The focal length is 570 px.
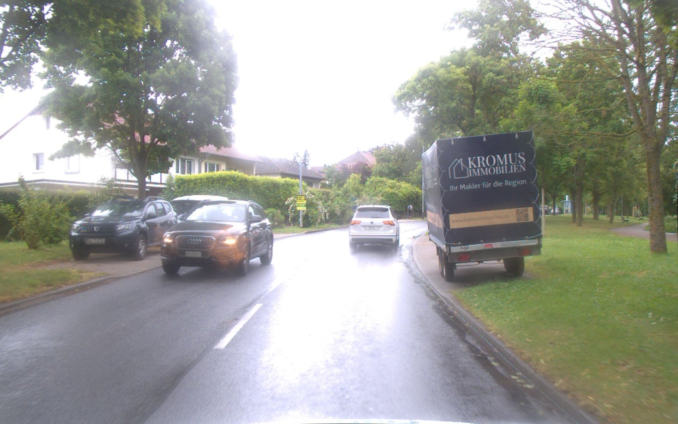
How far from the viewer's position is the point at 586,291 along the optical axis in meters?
8.84

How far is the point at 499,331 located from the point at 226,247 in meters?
7.31

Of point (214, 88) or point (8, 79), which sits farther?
point (214, 88)

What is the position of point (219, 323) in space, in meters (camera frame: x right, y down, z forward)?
(-1.67, 1.45, 7.61)

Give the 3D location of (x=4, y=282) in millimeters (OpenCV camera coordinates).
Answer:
(-5622, 1170, 9436)

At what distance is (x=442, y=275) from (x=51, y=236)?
12.7 meters

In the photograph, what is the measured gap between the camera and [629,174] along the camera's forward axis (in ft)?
166

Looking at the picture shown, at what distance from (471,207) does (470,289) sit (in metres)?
1.52

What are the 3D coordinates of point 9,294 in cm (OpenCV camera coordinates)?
(-507, 124, 863)

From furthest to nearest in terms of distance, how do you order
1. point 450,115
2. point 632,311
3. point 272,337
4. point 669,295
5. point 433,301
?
point 450,115
point 433,301
point 669,295
point 632,311
point 272,337

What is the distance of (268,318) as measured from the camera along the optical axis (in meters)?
7.98

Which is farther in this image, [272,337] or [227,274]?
[227,274]

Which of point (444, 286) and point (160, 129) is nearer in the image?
point (444, 286)

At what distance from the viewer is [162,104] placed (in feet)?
74.5

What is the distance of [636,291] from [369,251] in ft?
40.3

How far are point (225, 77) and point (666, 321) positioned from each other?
18322 millimetres

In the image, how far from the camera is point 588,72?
51.1 ft

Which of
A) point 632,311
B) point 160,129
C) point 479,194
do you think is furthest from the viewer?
point 160,129

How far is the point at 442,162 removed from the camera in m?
10.9

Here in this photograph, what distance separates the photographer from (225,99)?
69.1ft

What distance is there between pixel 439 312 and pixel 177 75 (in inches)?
571

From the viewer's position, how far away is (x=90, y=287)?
10.4 metres

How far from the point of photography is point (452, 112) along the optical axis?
28.9m
